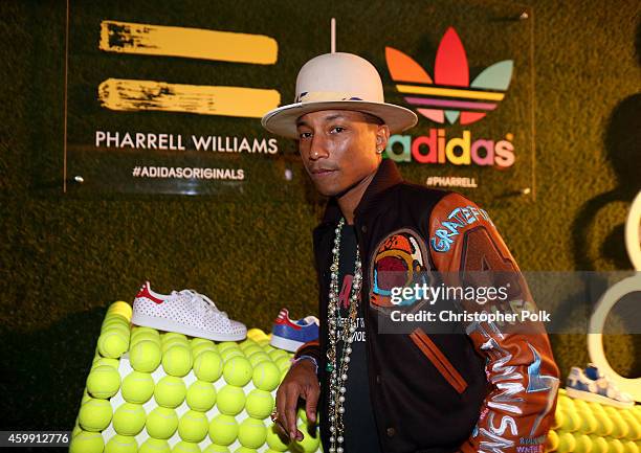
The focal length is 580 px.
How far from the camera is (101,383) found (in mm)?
1824

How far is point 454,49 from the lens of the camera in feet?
11.3

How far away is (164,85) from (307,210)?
1.02m

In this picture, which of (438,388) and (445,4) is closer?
(438,388)

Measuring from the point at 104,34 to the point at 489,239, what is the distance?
2.44 m

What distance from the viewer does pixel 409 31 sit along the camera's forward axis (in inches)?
134

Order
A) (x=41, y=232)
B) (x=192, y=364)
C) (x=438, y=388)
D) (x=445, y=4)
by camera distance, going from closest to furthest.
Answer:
(x=438, y=388) → (x=192, y=364) → (x=41, y=232) → (x=445, y=4)

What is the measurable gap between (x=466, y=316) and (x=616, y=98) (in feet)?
10.1

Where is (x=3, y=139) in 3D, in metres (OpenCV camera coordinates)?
(-1.58, -0.43, 2.89)

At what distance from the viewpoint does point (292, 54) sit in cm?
325

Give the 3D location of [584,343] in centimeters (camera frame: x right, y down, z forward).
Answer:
(167, 74, 366)

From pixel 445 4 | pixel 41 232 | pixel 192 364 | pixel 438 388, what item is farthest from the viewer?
pixel 445 4

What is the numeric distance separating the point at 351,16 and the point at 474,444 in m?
2.67

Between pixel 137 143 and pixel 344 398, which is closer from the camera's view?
pixel 344 398

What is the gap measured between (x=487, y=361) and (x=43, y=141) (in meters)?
2.50

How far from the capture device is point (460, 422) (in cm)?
142

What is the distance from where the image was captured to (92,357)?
298cm

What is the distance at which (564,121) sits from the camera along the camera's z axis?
370cm

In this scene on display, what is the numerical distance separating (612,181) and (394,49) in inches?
66.7

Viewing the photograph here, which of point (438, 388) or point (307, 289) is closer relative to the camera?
point (438, 388)

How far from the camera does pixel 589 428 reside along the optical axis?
2.43 metres

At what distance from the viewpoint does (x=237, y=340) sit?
2.33 meters

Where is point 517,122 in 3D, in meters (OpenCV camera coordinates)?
(1.22, -0.64, 3.57)
